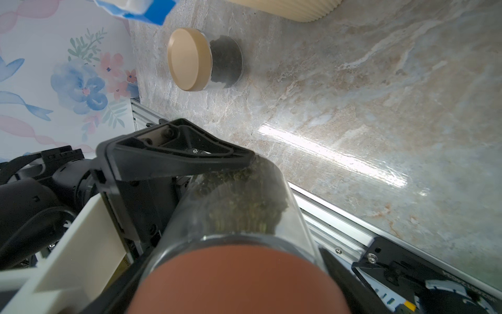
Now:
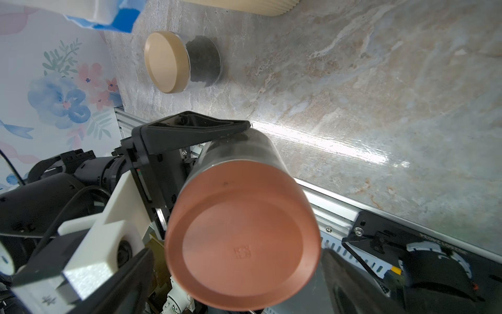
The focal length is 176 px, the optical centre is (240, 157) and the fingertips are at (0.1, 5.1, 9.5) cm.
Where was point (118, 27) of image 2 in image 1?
[150, 18]
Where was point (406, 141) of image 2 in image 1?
[437, 169]
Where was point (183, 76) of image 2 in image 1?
[204, 75]
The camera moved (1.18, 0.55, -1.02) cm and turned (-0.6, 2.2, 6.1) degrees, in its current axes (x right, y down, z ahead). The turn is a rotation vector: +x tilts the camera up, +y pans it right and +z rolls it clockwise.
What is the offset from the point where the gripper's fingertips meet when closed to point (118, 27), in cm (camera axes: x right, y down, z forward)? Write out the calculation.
Same point in image 1: (150, 18)
Lens distortion: small
Corrected for the turn = (150, 18) rotated by (0.6, -2.2, -6.1) degrees = (126, 23)
Parallax in x = 126 - 118 = 8 px, too small to triangulate
Depth by eye: about 9.7 cm
Right of the camera: about -6.7 cm
Down from the camera: about -6.7 cm
From the fingertips = (right, down, depth) - fingertips = (-6.7, -6.7, 9.7) - (0.1, 5.1, 9.5) = (-6.8, -11.8, 0.2) cm
If I closed now, would that point be between the fingertips? no
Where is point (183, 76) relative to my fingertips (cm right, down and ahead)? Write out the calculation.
Same point in image 1: (204, 75)
Lens distortion: small
Corrected for the turn = (204, 75) rotated by (0.6, -2.2, -6.1) degrees = (188, 77)
Parallax in x = 188 - 183 = 5 px, too small to triangulate
Depth by eye: about 27.3 cm
Right of the camera: about -8.7 cm
Down from the camera: about -11.7 cm
From the fingertips = (right, down, depth) - fingertips = (-8.7, -11.7, 27.3) - (0.1, 5.1, 9.5) = (-8.8, -16.8, 17.8) cm
If I closed now, would that point be between the fingertips? no
